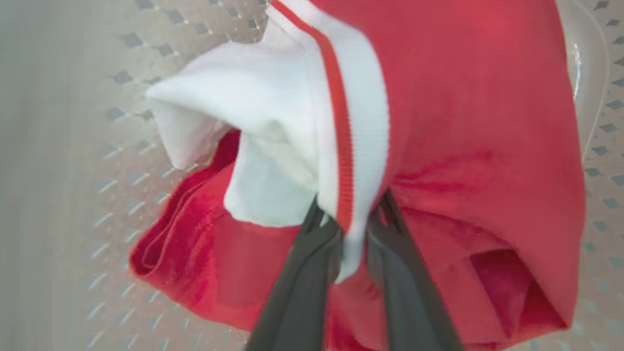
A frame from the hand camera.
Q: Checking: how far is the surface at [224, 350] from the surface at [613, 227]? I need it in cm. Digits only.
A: 21.2
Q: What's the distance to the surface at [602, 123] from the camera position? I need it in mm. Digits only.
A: 180
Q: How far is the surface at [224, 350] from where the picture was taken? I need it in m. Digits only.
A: 0.164
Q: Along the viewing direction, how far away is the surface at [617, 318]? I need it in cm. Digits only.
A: 14.4
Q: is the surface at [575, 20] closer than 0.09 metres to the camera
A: nope
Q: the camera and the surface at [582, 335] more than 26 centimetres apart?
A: nope
